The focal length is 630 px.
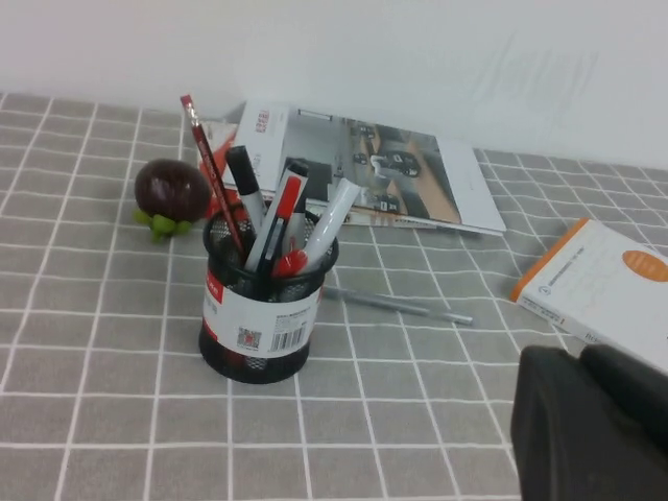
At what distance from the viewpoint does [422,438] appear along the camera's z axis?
438 millimetres

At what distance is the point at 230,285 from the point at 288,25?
1.399 ft

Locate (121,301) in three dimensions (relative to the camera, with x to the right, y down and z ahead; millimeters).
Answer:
(-159, 32, 492)

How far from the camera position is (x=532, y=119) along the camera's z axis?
2.734 ft

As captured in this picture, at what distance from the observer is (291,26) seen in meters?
0.723

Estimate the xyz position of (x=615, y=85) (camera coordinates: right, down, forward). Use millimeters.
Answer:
(368, -223, 814)

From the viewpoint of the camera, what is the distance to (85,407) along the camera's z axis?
1.344ft

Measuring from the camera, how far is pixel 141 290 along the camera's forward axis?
0.505 m

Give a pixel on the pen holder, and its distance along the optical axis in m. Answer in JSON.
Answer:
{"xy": [258, 325], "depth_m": 0.416}

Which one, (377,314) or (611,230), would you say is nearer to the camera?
(377,314)

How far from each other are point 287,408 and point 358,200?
0.853 ft

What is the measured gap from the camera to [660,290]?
0.615 m

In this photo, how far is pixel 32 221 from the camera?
0.550 metres

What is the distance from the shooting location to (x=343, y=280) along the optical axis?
56.4 centimetres

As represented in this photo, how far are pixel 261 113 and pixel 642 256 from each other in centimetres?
44.9

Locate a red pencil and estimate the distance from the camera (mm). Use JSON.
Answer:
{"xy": [210, 157], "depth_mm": 418}

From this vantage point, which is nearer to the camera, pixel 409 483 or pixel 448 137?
pixel 409 483

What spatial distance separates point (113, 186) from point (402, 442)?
14.69 inches

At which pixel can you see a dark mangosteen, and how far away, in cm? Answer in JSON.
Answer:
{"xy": [172, 190], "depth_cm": 53.8}
